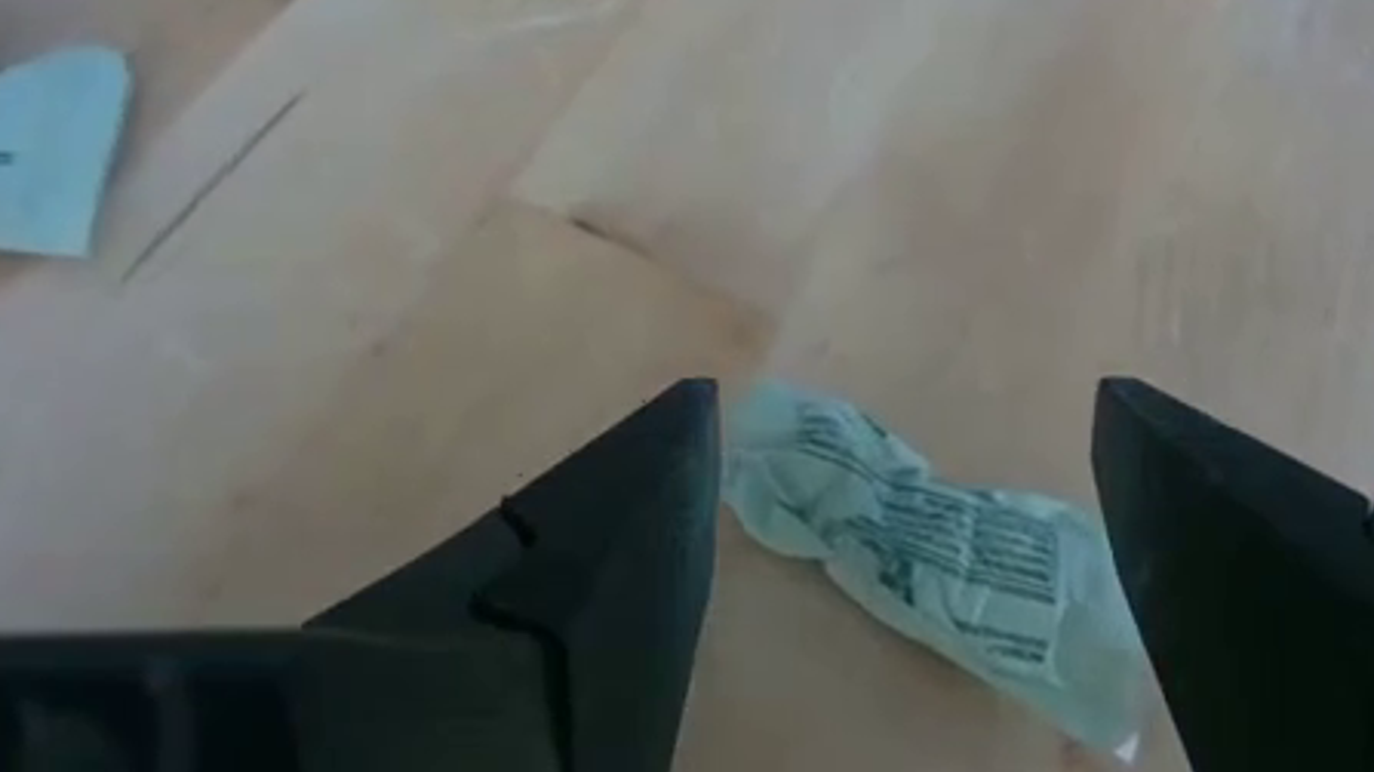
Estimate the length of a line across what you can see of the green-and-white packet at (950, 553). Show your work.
Actual span ≈ 2.0 cm
Endpoints: (902, 633), (991, 489)
Apparent span = sqrt((991 - 902)^2 + (633 - 489)^2) = 169 px
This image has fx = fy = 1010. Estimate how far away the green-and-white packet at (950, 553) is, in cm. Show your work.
Depth = focal length * actual span / apparent span = 1010 * 2.0 / 169 = 12.0 cm
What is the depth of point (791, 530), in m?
0.116
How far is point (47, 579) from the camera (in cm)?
10.9
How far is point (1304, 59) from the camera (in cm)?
17.3
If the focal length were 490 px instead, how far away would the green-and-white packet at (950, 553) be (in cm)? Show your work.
Depth = focal length * actual span / apparent span = 490 * 2.0 / 169 = 5.8 cm
